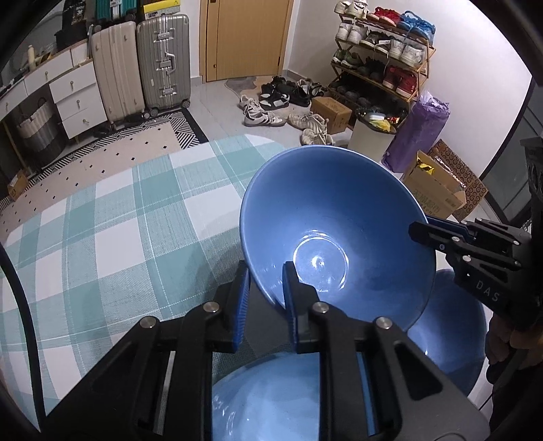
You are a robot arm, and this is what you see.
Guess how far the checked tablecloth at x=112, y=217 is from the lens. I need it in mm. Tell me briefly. The range from the camera to the checked tablecloth at x=112, y=217 is 249 mm.
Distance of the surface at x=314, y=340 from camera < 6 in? Yes.
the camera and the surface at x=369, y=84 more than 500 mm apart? Yes.
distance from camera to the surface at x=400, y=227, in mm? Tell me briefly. The surface at x=400, y=227 is at a depth of 174 mm.
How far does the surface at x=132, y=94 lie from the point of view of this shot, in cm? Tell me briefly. Along the camera's viewing axis, the surface at x=132, y=94 is 109.4 cm out.
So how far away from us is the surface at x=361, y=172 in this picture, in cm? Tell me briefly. Along the camera's viewing axis, the surface at x=361, y=172 is 18.4 cm out.
